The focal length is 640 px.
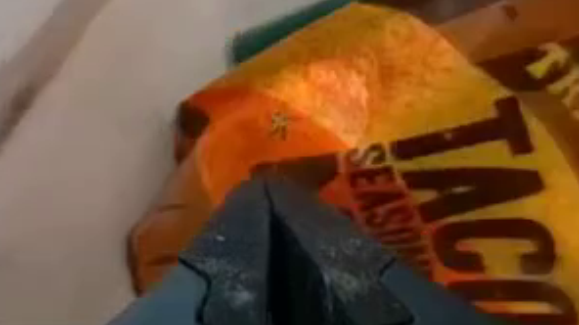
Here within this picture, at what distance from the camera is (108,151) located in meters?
0.144

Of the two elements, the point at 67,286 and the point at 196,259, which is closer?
the point at 196,259

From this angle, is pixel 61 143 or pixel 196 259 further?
pixel 61 143

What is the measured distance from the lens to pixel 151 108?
0.153 metres

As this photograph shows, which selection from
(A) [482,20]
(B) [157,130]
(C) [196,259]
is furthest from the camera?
(B) [157,130]

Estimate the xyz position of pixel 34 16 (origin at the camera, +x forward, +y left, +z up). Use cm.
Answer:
(13.4, 5.8, 3.3)

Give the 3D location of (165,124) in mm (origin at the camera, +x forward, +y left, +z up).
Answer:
(155, 31, 10)

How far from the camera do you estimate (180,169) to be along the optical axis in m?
0.143

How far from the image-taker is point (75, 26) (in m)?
0.141

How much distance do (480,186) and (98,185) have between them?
80mm

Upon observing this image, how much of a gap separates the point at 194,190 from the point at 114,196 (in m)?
0.023

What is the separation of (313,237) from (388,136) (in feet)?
0.157

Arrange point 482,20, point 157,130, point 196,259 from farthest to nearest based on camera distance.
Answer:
point 157,130, point 482,20, point 196,259

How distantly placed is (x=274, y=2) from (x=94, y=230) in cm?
8.7

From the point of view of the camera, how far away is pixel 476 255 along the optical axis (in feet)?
0.392

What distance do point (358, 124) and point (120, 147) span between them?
0.185ft

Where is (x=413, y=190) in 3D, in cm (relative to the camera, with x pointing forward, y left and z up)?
(12.3, -2.2, -0.5)

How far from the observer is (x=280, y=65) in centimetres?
13.6

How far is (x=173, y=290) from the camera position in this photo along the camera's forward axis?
0.067 meters

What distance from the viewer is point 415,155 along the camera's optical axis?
0.123m

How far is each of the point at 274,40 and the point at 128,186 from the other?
0.056 m

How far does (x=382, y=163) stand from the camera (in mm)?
124
